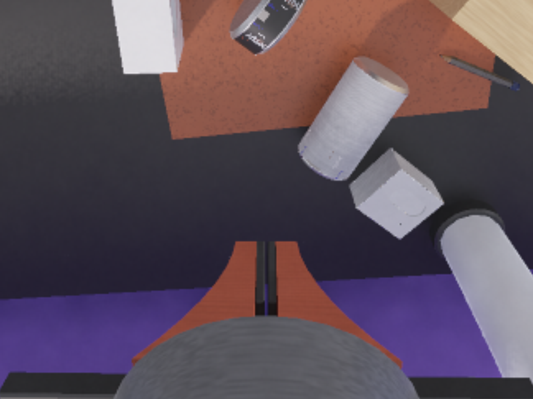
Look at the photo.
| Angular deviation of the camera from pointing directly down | 35° |
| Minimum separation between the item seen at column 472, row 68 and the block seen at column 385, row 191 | 117 millimetres |
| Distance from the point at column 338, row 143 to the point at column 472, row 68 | 170 millimetres |
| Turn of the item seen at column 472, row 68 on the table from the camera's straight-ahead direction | 63° |
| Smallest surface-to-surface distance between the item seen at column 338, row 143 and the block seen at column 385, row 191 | 36 millimetres |
